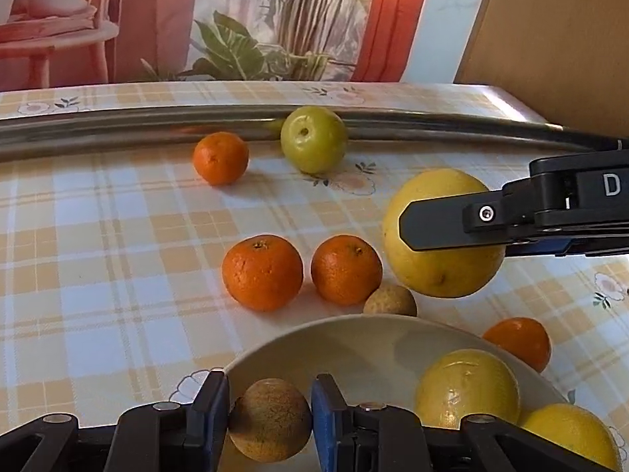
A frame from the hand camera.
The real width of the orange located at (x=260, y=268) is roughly 3.9 centimetres.
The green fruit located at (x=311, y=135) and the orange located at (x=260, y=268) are 13.4 centimetres apart.
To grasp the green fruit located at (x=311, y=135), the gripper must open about 4.7 centimetres.
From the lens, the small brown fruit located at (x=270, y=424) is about 12.8 centimetres away.
